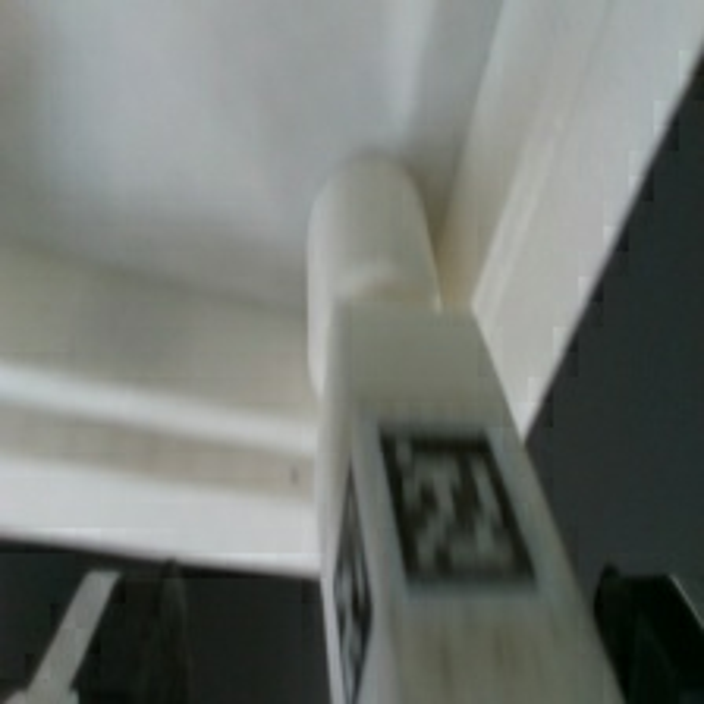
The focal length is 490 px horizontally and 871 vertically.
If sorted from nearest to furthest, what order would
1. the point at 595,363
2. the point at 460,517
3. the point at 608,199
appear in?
the point at 460,517, the point at 608,199, the point at 595,363

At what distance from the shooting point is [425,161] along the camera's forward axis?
0.128m

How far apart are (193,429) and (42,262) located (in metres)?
0.047

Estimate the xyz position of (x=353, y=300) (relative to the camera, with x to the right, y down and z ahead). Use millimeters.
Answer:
(-1, -6, 110)

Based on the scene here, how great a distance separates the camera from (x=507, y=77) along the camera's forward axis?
0.350 ft

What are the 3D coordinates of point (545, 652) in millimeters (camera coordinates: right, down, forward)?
(26, 24, 69)

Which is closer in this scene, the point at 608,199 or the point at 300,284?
the point at 608,199

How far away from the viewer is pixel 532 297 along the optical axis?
11.6 cm

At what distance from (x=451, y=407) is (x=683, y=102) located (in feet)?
0.292

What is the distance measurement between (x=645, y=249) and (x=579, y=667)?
106mm

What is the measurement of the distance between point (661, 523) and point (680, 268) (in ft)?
0.278

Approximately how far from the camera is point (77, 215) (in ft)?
0.417

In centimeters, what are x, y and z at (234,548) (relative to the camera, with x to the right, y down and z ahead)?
(-3.7, 3.4, 15.1)

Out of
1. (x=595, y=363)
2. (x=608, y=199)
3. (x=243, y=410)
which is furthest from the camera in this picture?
(x=595, y=363)

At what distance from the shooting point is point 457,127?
4.89 inches

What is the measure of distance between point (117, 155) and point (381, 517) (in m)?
0.087

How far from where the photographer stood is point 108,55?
111 mm

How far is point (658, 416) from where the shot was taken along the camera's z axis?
7.11 inches

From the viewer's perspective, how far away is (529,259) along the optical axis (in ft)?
0.365

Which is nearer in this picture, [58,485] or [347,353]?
[347,353]

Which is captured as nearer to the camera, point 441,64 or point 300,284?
point 441,64

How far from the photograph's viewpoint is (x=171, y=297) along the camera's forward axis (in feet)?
0.448

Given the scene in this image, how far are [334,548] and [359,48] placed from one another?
66 millimetres
